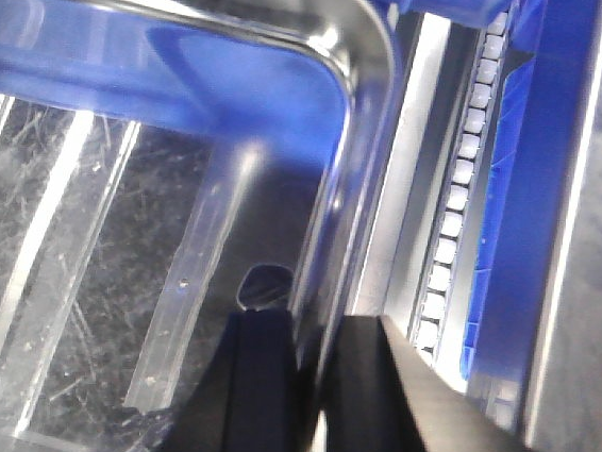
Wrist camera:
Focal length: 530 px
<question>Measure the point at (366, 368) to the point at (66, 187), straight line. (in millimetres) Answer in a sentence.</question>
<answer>Going straight from the point at (366, 368) to the point at (66, 187) covers 190 millimetres.</answer>
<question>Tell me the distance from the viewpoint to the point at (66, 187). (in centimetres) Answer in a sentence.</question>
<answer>The distance from the camera to the point at (66, 187) is 24.0 centimetres.</answer>
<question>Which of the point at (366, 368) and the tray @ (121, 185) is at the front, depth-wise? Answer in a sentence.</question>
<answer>Between the point at (366, 368) and the tray @ (121, 185), the one closer to the camera is the point at (366, 368).</answer>
